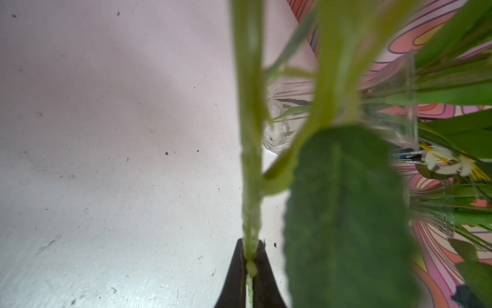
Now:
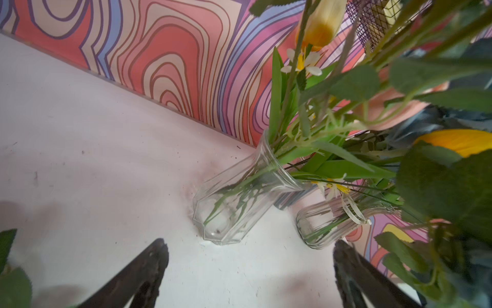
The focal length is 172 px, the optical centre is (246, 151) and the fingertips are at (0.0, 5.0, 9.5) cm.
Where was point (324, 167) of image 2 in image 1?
[467, 136]
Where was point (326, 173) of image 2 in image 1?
[462, 144]
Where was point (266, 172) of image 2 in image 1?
[381, 103]
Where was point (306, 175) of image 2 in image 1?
[430, 133]
